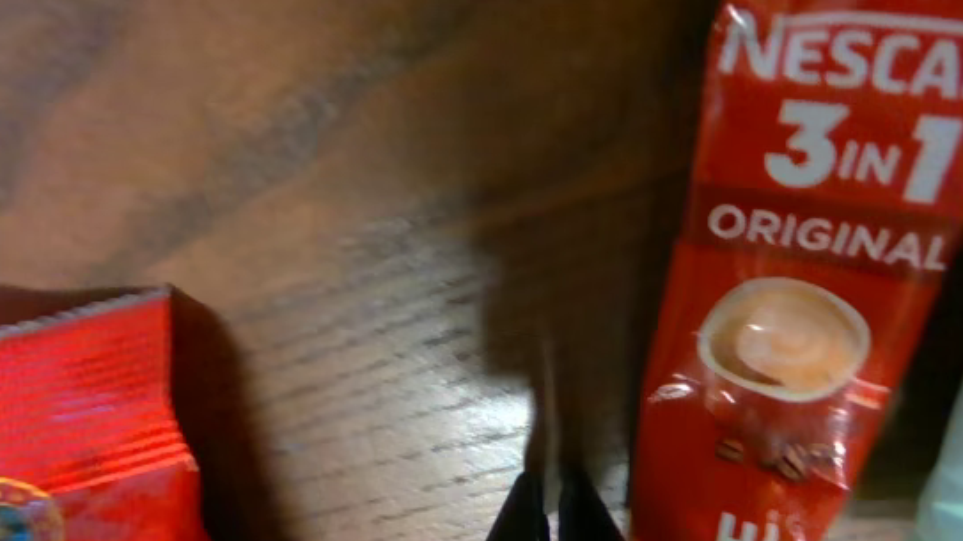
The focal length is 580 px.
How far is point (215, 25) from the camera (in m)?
0.070
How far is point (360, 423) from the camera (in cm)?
9.6
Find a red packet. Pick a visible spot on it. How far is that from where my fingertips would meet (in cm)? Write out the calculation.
Where the fingertips would meet: at (538, 517), depth: about 9.5 cm
Red packet: at (873, 86), depth: about 5.7 cm
Ahead = object depth - fingertip depth = 5.7 - 9.5 = -3.8 cm
Right of the fingertips: about 3.4 cm
Down from the fingertips: about -5.7 cm
Distance = sqrt(ahead^2 + right^2 + down^2) = sqrt((-3.8)^2 + 3.4^2 + (-5.7)^2) = 7.6 cm
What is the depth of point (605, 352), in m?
0.083
